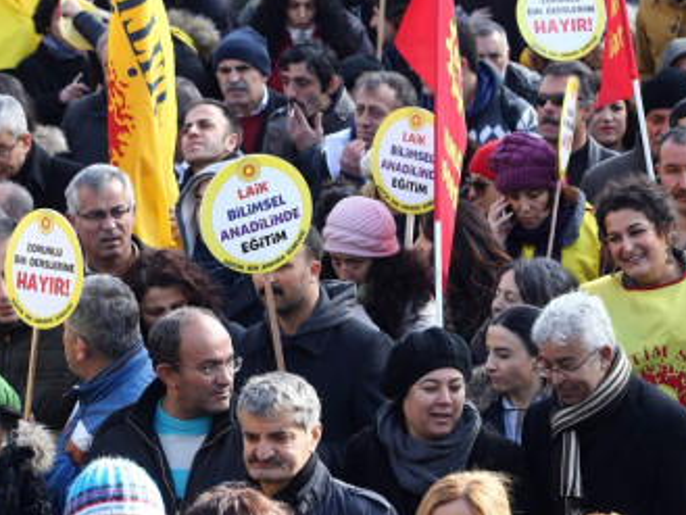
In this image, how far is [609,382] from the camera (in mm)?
14026

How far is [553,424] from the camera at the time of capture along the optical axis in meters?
14.2

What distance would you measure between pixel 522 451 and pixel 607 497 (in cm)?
43

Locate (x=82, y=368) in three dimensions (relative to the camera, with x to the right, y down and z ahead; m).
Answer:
(-0.79, 0.33, 15.76)

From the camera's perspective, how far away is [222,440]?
1459cm

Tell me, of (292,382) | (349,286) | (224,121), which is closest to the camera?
(292,382)

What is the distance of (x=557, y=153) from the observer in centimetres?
1886

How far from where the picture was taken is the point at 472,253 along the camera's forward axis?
693 inches

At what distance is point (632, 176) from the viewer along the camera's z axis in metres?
16.2

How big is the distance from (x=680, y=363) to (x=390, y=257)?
1.82 metres

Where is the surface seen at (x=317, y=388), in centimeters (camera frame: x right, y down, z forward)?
(-8, 40, 1590)

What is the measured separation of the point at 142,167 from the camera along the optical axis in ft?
65.7

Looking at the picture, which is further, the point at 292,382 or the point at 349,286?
the point at 349,286

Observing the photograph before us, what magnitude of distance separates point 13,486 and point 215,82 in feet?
31.5

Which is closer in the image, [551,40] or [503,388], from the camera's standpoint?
[503,388]

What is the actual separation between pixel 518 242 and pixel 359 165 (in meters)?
1.88

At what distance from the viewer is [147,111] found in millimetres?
20033

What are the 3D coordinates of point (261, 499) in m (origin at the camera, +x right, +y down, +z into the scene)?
(-0.19, 0.58, 12.48)

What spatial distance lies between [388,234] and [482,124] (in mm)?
4164

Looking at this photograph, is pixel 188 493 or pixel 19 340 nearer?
pixel 188 493

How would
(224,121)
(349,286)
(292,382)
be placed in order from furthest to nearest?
1. (224,121)
2. (349,286)
3. (292,382)

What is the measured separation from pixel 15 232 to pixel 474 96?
5460mm

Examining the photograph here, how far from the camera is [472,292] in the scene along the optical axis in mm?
17543
